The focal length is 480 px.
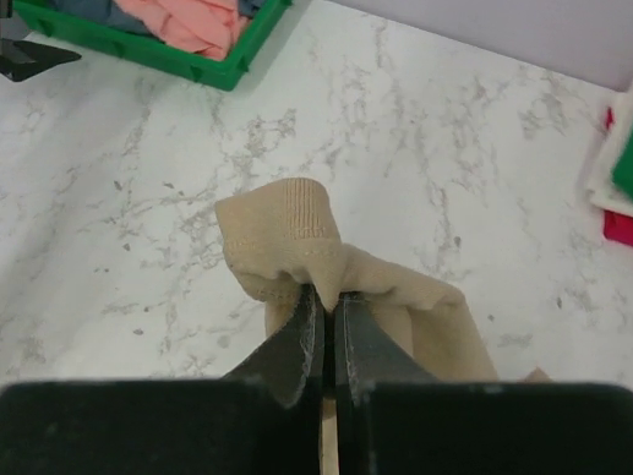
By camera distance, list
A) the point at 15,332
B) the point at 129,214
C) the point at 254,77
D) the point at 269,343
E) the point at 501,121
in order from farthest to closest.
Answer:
the point at 254,77, the point at 501,121, the point at 129,214, the point at 15,332, the point at 269,343

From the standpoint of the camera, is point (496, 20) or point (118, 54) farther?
point (118, 54)

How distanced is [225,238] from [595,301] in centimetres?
50.5

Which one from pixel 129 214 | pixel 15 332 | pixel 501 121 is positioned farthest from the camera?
pixel 501 121

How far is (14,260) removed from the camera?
56.2 centimetres

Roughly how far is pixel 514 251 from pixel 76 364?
49.3cm

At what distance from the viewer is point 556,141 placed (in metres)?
0.608

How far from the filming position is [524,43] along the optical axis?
0.651 metres

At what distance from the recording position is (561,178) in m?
0.584

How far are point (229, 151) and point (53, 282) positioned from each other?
0.255 meters

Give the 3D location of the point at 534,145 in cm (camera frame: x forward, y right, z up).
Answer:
(60.7, 28.4, 12.1)

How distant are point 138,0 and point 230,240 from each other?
66.5cm

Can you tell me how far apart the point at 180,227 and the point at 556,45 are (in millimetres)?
553

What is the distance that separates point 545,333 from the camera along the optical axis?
50.0cm

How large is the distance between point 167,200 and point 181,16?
26.5 centimetres

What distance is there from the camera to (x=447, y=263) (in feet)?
1.769

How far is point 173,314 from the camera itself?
52.7 centimetres

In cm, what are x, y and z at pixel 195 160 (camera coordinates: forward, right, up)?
(61.4, -15.4, 9.8)

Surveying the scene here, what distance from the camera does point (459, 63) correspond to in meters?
0.673

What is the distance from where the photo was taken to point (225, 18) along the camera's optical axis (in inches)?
25.67

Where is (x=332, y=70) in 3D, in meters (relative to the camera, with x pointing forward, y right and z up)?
(0.675, 0.023, 0.238)

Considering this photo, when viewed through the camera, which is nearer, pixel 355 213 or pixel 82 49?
pixel 355 213
